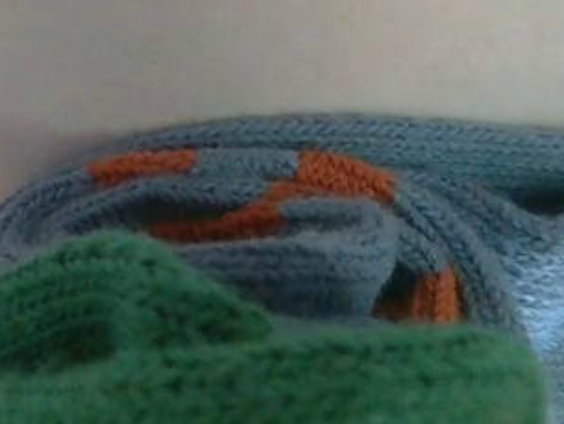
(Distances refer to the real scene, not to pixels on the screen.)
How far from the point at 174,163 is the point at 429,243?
0.032m

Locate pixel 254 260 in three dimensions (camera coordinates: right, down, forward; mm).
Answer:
(-3, 5, 80)

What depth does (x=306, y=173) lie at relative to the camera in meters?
0.084

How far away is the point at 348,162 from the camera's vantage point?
0.279 feet

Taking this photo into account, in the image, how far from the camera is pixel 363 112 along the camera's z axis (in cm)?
8.4

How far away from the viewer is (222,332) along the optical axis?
72 mm

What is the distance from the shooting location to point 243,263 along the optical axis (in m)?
0.080

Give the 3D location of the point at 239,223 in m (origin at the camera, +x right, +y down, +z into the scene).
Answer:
(-0.005, 0.001, 0.082)

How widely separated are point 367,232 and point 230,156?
1.7cm

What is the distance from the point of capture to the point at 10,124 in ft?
0.239

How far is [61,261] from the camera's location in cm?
7.0

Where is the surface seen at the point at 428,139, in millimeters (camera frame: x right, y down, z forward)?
(17, -9, 88)

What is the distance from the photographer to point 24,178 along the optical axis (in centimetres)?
7.7

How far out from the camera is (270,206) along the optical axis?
0.083 metres

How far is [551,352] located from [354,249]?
1.60 inches

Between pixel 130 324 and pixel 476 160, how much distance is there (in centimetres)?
4.6
